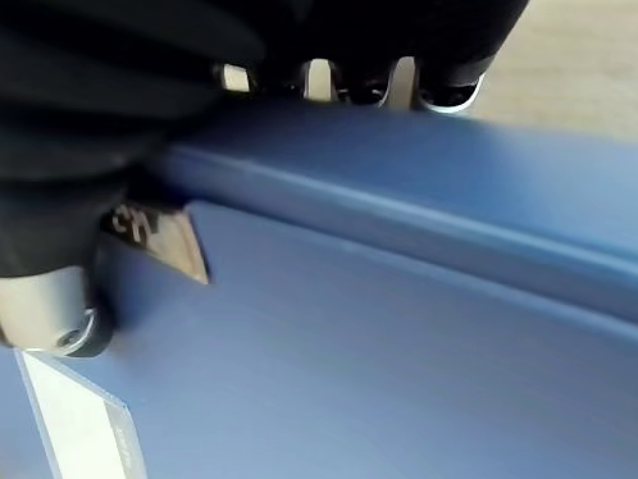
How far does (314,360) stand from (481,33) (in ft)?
0.229

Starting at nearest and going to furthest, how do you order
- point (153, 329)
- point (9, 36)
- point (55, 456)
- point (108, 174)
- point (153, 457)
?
1. point (9, 36)
2. point (108, 174)
3. point (153, 329)
4. point (153, 457)
5. point (55, 456)

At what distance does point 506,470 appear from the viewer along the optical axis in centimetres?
6.7

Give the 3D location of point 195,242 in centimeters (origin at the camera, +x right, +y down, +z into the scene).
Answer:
(-2.3, 0.1, 7.4)

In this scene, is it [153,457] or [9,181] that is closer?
[9,181]

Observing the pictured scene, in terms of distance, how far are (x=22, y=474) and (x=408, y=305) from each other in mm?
201

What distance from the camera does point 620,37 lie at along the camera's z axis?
0.155 metres

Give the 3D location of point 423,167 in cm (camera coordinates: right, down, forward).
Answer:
(1.6, -1.1, 6.6)

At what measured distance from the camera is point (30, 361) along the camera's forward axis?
0.120 metres

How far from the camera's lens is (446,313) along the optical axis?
65 millimetres

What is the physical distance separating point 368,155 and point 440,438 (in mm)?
48

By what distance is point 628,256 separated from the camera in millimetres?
55

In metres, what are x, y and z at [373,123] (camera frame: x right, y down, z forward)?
(0.010, -0.021, 0.078)

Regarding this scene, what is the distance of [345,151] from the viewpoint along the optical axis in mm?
69

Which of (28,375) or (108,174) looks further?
(28,375)

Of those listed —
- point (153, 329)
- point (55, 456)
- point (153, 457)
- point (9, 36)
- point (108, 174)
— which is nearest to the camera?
point (9, 36)

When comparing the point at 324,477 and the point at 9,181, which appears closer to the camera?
the point at 9,181

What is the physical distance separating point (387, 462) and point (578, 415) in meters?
0.032

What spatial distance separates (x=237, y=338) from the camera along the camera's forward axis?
7.9cm

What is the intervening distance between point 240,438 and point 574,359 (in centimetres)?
6.7

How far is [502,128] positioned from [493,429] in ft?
0.167

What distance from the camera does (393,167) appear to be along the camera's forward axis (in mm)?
66

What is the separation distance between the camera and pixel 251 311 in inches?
2.95
